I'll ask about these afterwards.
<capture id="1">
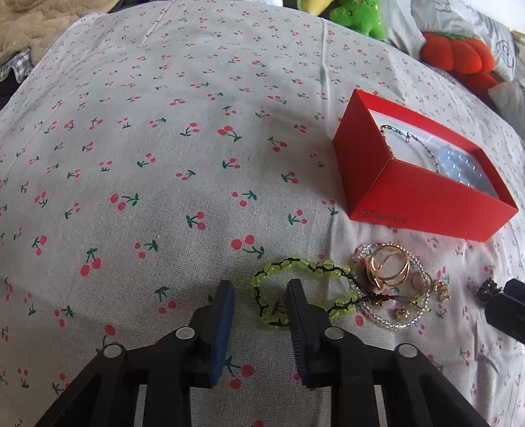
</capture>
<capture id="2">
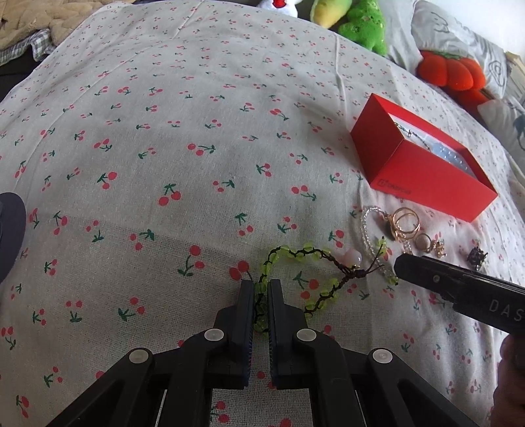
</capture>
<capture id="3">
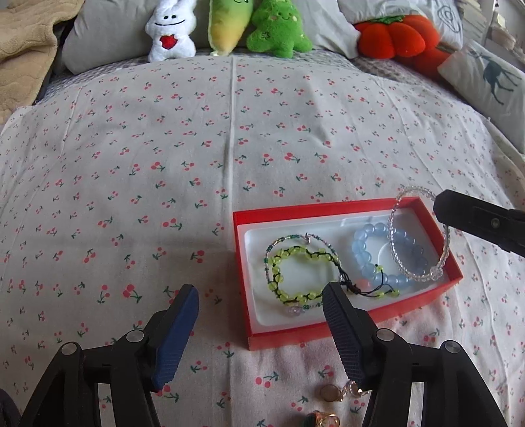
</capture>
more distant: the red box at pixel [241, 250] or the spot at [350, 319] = the red box at pixel [241, 250]
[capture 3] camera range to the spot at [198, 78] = 345 millimeters
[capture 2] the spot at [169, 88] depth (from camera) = 203 millimeters
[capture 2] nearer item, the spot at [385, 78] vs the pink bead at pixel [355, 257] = the pink bead at pixel [355, 257]
